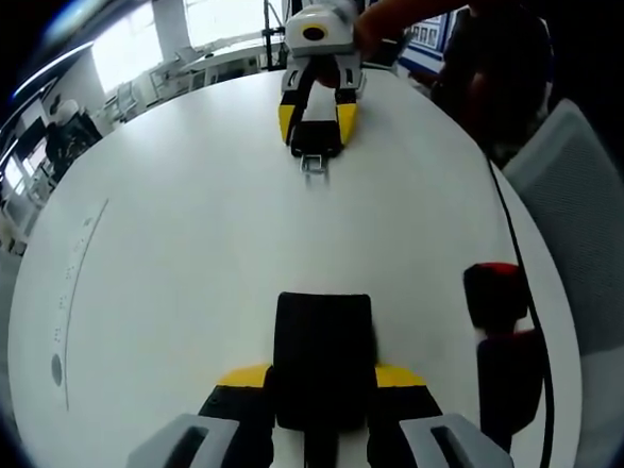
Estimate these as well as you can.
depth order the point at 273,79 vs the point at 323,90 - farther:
the point at 273,79
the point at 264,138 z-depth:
26 centimetres
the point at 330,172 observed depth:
21 centimetres
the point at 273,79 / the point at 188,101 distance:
21 centimetres
